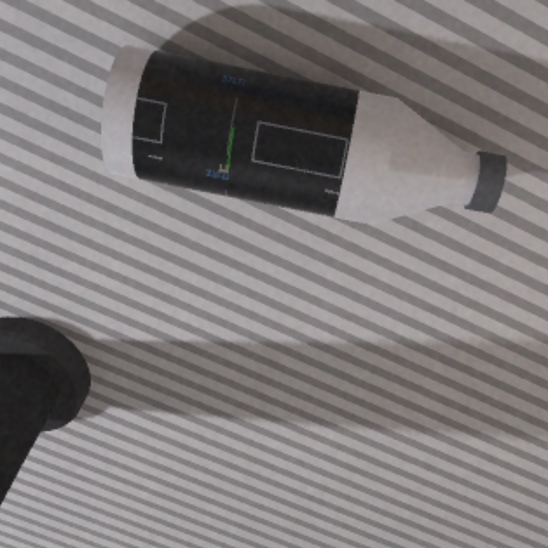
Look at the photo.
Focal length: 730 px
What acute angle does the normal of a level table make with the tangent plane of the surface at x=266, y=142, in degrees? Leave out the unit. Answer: 71
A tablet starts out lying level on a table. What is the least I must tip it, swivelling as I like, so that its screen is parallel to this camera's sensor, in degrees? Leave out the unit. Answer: 31
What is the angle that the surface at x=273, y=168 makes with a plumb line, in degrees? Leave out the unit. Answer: 88
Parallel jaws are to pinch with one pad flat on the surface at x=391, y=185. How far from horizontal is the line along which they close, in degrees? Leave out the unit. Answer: 65
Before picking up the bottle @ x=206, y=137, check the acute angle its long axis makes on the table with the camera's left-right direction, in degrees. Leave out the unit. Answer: 8
